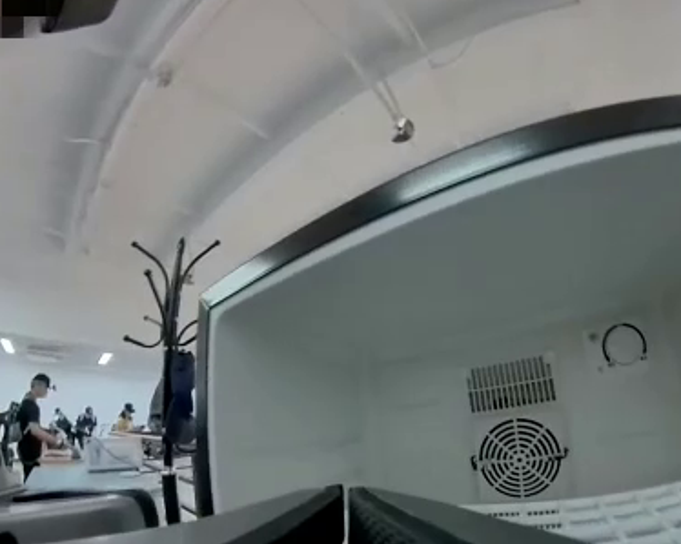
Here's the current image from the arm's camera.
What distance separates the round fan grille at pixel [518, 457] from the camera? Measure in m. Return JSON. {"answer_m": 0.205}
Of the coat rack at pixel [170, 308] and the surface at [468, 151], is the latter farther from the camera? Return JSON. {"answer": false}
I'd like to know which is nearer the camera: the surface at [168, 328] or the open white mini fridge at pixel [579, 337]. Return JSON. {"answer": "open white mini fridge at pixel [579, 337]"}
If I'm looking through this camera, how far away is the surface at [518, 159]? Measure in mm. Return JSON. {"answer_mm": 132}
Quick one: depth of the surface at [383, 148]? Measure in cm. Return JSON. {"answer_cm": 355.1}
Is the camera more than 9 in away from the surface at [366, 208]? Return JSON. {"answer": false}
